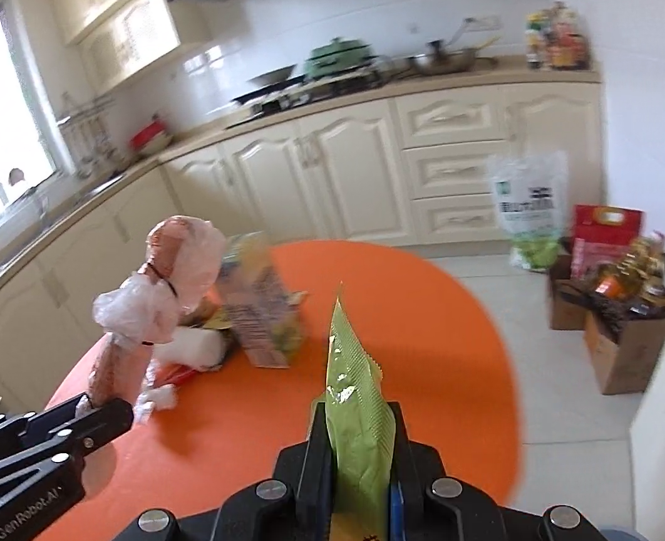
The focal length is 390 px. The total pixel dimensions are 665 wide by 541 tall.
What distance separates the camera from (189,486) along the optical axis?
0.27 metres

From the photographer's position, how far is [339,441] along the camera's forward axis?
0.09 m

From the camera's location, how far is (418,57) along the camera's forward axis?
1.51m

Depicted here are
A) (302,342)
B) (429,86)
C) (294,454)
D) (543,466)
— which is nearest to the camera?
(294,454)

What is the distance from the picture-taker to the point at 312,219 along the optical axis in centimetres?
191.3

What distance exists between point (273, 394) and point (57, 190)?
7.795 feet

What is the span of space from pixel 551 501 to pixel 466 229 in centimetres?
119.6

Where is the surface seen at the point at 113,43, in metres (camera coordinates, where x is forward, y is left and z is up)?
(1.918, 1.441, 1.528)

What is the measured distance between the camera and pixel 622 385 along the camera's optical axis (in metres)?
0.87

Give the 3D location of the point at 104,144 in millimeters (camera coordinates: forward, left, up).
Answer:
(2234, 1566, 904)

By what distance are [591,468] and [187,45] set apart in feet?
9.01

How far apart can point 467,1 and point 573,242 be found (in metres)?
1.36

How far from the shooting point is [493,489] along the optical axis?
20.2 centimetres

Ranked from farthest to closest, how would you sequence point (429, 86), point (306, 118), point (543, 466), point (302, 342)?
1. point (306, 118)
2. point (429, 86)
3. point (543, 466)
4. point (302, 342)

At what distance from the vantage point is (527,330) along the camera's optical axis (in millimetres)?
1256

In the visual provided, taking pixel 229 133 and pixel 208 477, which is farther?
pixel 229 133

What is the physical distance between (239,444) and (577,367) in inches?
46.26

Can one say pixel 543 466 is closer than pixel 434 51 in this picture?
Yes

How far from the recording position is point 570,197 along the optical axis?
138.2 cm

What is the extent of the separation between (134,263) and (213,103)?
3.910 feet

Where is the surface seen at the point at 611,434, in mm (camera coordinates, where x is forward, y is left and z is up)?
(816, -798, -449)

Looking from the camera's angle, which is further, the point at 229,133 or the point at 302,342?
the point at 229,133

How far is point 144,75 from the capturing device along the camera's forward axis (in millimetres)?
2239
